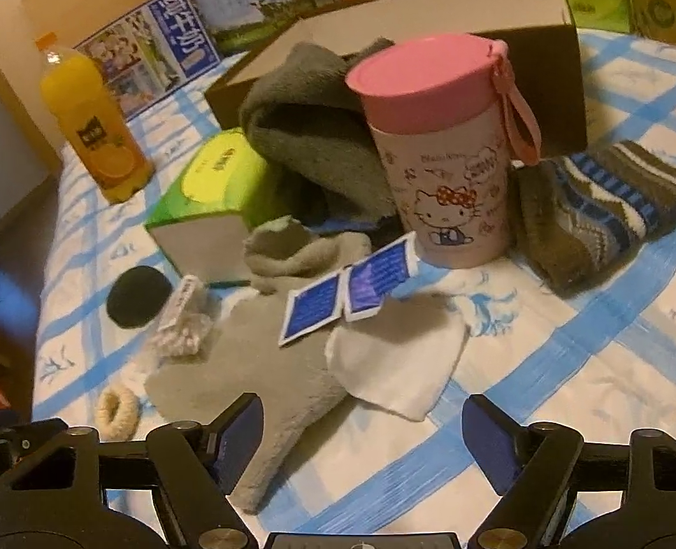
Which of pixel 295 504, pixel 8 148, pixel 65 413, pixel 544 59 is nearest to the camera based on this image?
pixel 295 504

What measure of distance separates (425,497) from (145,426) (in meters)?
0.21

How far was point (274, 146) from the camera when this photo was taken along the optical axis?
34.9 cm

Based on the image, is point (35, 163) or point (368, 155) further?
point (35, 163)

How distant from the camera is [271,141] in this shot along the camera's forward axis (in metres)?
0.35

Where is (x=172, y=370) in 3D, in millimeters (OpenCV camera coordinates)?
(-126, 72, 344)

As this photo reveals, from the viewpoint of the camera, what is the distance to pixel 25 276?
1.99m

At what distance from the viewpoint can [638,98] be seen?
0.38 metres

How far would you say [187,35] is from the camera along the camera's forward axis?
93.8cm

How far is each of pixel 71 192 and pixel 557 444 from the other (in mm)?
899

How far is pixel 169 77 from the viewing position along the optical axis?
0.96 metres

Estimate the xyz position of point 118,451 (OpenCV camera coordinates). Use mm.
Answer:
(-44, 35, 83)

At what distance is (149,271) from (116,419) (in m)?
0.17

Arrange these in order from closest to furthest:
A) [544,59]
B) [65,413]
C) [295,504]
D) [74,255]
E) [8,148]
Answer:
[295,504] < [544,59] < [65,413] < [74,255] < [8,148]

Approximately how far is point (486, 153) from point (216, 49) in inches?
36.49

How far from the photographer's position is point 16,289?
1.94m

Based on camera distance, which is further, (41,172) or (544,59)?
(41,172)

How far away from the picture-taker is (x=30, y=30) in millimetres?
1341

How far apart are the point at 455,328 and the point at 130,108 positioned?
94.2 centimetres

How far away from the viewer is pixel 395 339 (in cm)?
27.8

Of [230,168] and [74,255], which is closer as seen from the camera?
[230,168]

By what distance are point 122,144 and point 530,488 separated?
2.209 ft

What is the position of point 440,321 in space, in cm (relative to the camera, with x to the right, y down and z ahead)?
(6.4, 2.9, 29.1)
